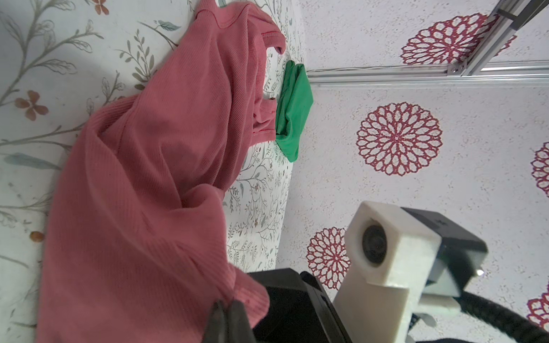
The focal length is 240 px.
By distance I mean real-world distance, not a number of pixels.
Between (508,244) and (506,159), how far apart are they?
19.3cm

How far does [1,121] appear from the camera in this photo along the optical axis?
0.095 meters

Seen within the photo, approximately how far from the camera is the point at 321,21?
0.656 metres

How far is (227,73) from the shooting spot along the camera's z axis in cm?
25.6

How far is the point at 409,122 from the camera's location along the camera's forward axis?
0.790 m

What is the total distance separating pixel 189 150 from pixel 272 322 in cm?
14.3

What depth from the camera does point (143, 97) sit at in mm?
164

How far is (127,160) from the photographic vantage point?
0.147 metres

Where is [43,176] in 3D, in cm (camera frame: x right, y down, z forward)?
(-13.1, 0.3, 11.4)

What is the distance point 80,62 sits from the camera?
128 millimetres

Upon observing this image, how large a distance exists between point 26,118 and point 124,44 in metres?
0.081

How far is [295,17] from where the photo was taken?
23.11 inches

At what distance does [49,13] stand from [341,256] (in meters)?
0.789

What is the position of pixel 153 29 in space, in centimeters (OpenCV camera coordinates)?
(-9.7, -10.7, 18.0)

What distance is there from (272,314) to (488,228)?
75.4cm

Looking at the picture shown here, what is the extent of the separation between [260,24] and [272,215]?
0.404m

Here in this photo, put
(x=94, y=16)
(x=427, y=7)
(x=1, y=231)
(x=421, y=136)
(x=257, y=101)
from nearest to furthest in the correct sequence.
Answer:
1. (x=1, y=231)
2. (x=94, y=16)
3. (x=257, y=101)
4. (x=427, y=7)
5. (x=421, y=136)

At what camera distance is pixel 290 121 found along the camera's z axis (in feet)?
1.735

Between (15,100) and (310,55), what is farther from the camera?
(310,55)

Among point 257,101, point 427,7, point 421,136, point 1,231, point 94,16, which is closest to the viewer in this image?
point 1,231

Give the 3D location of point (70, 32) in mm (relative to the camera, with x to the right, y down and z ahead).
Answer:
(-118, -76, 121)

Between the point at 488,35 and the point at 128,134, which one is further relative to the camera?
the point at 488,35

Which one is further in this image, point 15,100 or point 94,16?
point 94,16
